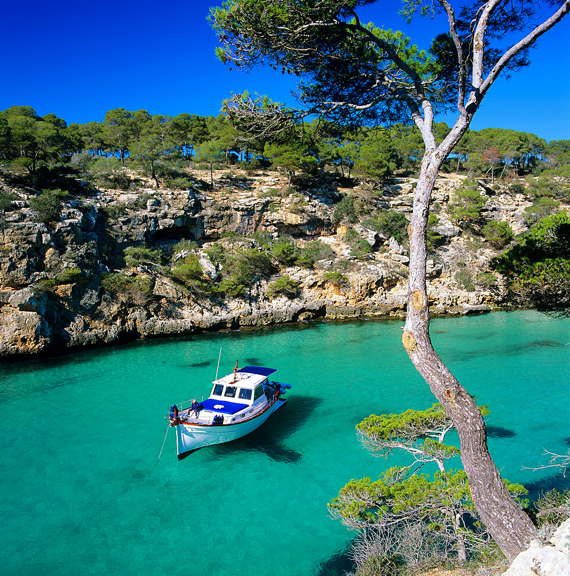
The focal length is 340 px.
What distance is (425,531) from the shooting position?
5.68 metres

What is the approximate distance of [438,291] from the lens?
2665 centimetres

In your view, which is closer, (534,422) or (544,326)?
(534,422)

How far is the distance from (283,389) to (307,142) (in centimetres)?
839

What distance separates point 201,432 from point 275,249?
19371 mm

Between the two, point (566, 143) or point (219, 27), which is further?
point (566, 143)

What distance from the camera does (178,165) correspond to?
31.4m

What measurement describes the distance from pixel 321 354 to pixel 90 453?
11196 mm

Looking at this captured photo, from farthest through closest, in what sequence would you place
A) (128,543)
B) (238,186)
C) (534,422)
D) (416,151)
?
(416,151)
(238,186)
(534,422)
(128,543)

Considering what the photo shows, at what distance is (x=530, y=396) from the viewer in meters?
12.6

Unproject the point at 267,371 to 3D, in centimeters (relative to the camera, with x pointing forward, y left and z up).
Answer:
(1174, 63, -291)

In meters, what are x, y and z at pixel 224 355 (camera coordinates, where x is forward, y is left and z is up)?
(17.81, 3.22, -3.55)

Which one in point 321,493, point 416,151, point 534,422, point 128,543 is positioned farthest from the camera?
point 416,151

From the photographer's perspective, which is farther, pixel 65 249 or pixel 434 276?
pixel 434 276

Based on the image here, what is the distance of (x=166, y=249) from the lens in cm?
2607

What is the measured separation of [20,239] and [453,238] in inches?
1269

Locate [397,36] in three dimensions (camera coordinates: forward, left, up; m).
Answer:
(7.28, -2.41, 5.39)

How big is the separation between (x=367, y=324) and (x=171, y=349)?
43.0ft

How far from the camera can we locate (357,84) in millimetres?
7086

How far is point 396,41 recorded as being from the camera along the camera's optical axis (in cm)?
737

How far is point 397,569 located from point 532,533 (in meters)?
2.18

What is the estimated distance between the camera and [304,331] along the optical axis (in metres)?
22.3

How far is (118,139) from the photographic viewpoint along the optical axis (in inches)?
1405
